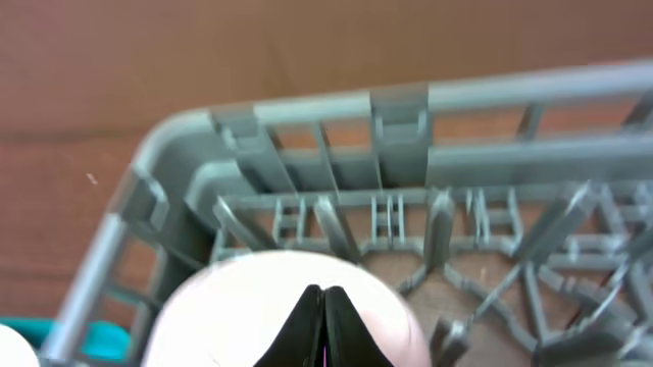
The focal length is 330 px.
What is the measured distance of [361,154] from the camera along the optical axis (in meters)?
0.21

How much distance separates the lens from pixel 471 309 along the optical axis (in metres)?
0.19

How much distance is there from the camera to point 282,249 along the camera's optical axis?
0.23 meters

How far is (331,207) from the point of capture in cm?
15.2

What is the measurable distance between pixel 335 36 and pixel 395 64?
0.05 meters

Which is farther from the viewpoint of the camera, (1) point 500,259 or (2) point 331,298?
(1) point 500,259

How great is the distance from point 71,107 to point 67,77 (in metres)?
0.05

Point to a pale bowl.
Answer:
(225,305)

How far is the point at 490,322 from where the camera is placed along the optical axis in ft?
0.62

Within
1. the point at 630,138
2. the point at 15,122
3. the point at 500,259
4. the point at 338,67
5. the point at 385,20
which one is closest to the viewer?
the point at 630,138

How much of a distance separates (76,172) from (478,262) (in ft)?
1.34

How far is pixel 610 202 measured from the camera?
7.79 inches

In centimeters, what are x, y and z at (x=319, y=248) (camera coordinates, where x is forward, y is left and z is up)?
(22.6, 0.3, -4.5)

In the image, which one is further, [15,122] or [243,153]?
[15,122]

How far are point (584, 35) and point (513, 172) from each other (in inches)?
4.41

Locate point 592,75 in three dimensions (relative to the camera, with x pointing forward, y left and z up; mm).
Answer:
(150, -123, 49)

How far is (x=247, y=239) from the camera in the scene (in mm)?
189

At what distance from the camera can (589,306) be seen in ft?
0.59

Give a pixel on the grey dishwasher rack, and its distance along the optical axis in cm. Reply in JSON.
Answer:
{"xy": [305, 112], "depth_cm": 18.2}
